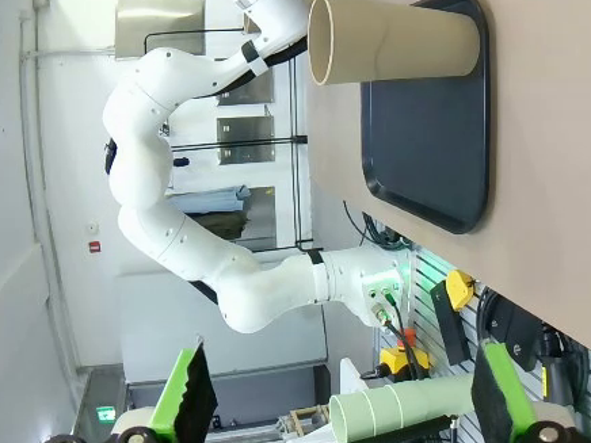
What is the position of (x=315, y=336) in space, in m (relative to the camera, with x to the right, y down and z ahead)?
(0.184, 1.124, 4.721)

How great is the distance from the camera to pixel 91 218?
4.274 m

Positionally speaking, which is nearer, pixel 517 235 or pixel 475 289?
pixel 517 235

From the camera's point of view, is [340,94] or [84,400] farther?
[84,400]

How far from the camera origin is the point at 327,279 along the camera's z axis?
1.007 m

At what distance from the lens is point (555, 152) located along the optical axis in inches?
14.25

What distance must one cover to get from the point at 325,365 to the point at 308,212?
5.193 feet

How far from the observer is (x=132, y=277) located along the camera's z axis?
4317 millimetres

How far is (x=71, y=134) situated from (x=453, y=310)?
4.139 m

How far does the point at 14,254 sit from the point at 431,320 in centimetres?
370.4

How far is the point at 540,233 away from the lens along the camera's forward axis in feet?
1.290

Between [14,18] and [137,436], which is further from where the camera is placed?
[14,18]

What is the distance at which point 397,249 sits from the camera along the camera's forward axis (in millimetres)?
1007

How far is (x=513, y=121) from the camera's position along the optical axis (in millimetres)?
414

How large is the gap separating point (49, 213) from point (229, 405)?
260.6 centimetres

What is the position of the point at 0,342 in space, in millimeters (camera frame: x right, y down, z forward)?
(-2179, 878, 3104)

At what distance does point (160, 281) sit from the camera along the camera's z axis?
4368 mm

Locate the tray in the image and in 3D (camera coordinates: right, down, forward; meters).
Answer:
(430, 138), at (0.161, -0.099, 0.569)
